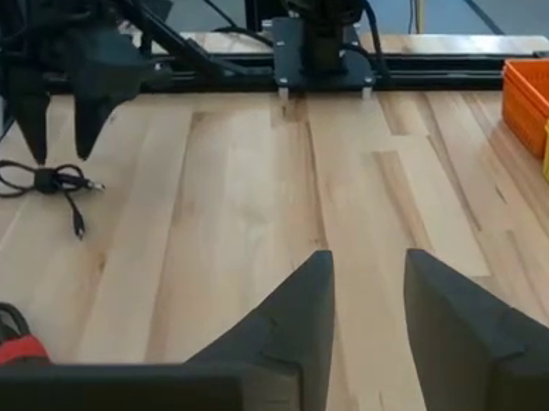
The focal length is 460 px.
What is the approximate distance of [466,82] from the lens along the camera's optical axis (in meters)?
0.590

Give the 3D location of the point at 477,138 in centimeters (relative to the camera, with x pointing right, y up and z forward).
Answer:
(23.9, 7.9, 51.3)

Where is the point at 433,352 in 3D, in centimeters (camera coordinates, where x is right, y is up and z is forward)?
(3.0, -2.7, 8.3)

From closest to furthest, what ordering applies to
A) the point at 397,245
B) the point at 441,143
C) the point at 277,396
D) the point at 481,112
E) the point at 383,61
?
the point at 277,396 < the point at 397,245 < the point at 441,143 < the point at 481,112 < the point at 383,61

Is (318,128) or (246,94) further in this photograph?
(246,94)

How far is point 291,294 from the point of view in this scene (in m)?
0.079

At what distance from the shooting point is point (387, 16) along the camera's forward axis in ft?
9.102

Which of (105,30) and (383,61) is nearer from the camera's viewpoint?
(105,30)

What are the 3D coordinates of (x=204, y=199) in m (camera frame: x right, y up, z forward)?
(-0.064, 0.006, 0.449)

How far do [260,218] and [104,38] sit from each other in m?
0.192

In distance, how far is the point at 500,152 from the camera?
494 mm

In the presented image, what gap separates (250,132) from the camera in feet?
1.735

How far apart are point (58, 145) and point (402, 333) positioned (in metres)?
0.403

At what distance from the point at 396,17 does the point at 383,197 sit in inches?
105.22

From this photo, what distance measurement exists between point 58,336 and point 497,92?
569mm

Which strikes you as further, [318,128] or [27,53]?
[318,128]

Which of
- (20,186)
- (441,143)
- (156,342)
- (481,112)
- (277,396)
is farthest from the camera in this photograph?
(481,112)

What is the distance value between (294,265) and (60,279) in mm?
185

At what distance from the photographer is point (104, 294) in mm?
374

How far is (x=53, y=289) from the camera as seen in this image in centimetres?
37.9

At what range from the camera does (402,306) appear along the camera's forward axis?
35.4 cm

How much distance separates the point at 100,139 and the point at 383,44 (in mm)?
429

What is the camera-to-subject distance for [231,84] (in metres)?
0.587
